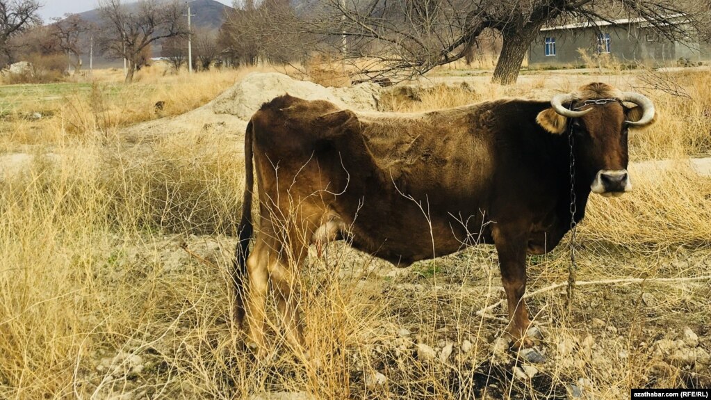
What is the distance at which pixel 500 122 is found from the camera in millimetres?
4246

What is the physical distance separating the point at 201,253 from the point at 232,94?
31.6 ft

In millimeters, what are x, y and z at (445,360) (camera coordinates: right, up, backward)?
(563, -1000, -3773)

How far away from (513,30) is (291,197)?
597 inches

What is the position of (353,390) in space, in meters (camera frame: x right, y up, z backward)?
(-0.01, -1.11, -3.52)

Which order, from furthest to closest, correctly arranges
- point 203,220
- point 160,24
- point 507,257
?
point 160,24 > point 203,220 > point 507,257

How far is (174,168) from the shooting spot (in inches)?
283

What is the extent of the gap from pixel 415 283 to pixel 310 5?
13868 millimetres

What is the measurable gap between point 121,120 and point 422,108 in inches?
282

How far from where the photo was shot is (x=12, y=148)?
9078mm

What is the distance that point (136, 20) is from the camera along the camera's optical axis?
2251 inches

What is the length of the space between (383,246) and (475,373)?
1.05 metres

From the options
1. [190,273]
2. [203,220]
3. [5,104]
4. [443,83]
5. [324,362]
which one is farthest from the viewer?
[5,104]

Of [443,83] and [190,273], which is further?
[443,83]

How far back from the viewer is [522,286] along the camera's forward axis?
4.14 m

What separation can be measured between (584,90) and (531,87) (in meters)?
11.1

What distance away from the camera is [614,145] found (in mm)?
3832

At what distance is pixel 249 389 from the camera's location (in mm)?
3539

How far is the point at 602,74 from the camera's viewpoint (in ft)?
58.1

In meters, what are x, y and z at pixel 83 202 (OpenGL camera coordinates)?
(-2.53, -0.02, -5.63)

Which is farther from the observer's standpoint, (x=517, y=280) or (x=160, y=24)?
(x=160, y=24)

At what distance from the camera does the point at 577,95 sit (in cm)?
405
